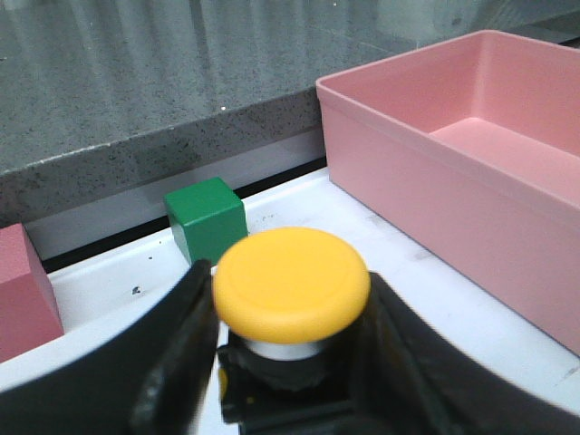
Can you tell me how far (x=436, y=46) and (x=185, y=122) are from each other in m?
0.262

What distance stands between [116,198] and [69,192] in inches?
1.37

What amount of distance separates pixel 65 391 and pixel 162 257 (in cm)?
30.7

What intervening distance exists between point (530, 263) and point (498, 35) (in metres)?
0.317

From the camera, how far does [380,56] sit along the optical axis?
465 mm

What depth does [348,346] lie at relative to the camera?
10.4 centimetres

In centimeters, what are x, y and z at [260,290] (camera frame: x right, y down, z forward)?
(-0.7, 2.1, 10.1)

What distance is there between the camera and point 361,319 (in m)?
0.104

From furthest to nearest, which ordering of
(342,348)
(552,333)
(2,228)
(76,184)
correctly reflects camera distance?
(76,184) → (2,228) → (552,333) → (342,348)

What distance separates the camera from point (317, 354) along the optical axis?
0.100 m

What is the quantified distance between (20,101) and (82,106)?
68 mm

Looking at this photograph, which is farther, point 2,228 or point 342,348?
point 2,228

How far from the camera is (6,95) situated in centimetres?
42.4

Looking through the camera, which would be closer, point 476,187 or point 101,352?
point 101,352

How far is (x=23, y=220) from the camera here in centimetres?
32.6

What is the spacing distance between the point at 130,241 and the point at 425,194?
25.0cm

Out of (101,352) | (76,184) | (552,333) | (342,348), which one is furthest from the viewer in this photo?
(76,184)

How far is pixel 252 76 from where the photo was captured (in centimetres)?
43.4

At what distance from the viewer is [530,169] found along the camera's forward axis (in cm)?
44.0

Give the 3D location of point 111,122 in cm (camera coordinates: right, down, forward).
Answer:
(-14.4, -6.0, 36.0)

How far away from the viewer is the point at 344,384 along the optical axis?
0.351 feet

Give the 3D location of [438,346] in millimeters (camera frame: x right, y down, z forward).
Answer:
(27, 27, 82)
